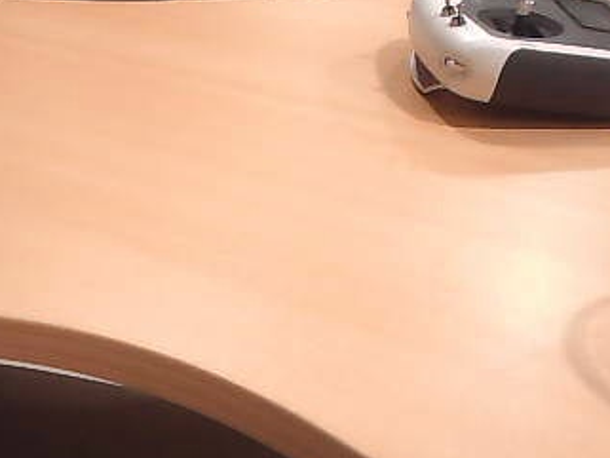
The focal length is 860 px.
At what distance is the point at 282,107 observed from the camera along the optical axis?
57.8 cm

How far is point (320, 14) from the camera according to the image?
75.6 centimetres

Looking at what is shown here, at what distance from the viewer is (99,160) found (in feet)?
1.657

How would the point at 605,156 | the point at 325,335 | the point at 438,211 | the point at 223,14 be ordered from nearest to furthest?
the point at 325,335 < the point at 438,211 < the point at 605,156 < the point at 223,14

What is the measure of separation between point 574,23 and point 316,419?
14.07 inches

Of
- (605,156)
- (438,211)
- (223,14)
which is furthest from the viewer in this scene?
(223,14)

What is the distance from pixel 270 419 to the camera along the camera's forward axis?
0.331 meters

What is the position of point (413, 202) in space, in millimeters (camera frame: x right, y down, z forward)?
(57, -14, 466)

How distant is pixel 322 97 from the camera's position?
59.1 cm

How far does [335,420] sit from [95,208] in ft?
0.654

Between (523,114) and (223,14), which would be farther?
(223,14)

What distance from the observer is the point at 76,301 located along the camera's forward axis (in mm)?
380

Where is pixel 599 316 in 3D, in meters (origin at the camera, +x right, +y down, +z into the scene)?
(0.124, 0.037, 0.382)

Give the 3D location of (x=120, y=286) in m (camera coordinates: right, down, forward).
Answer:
(-0.085, 0.026, 0.391)

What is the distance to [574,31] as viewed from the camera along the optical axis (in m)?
0.557

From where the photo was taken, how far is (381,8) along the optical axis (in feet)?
2.514

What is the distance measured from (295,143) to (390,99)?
0.303 ft

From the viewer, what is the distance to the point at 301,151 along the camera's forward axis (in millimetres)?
519

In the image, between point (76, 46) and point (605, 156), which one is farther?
point (76, 46)

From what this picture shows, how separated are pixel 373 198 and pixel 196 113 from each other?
157 mm

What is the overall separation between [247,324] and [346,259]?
6.9cm

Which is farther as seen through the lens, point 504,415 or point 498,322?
point 498,322

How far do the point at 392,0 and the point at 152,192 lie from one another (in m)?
0.402
